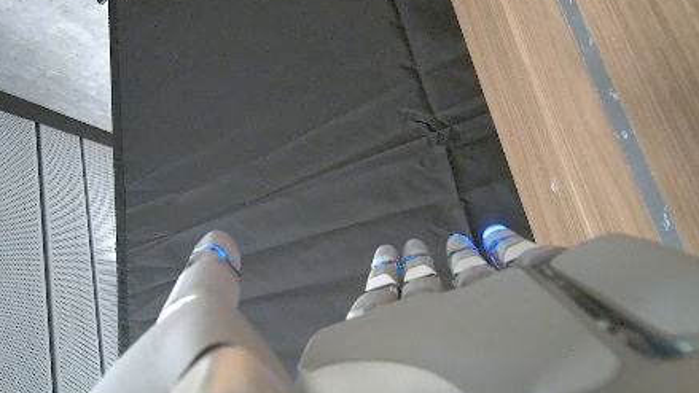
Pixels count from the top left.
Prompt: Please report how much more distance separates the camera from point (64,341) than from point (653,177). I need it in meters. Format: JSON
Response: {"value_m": 1.061}

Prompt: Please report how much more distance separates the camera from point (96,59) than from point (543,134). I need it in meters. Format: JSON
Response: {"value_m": 0.927}

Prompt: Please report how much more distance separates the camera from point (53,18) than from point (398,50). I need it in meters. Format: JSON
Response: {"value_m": 0.420}

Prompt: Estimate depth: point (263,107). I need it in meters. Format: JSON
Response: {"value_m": 0.753}

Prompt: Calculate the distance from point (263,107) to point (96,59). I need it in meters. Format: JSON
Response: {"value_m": 0.981}

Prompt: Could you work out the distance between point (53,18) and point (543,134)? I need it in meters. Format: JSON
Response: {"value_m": 1.438}

